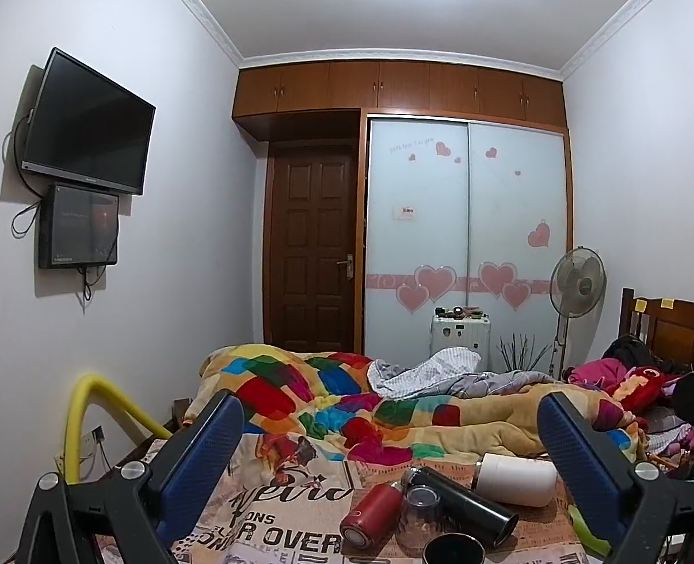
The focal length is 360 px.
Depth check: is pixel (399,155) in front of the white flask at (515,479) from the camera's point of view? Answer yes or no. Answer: No.
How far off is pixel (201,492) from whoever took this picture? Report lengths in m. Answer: 0.087 m from the camera.
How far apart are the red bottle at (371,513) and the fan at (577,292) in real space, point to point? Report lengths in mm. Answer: I'd say 1838 mm.
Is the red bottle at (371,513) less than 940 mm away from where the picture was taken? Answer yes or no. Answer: Yes.
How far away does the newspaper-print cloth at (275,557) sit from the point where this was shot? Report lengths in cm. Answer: I'd say 39.1 cm.
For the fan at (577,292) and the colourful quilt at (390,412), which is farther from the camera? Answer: The more distant is the fan.
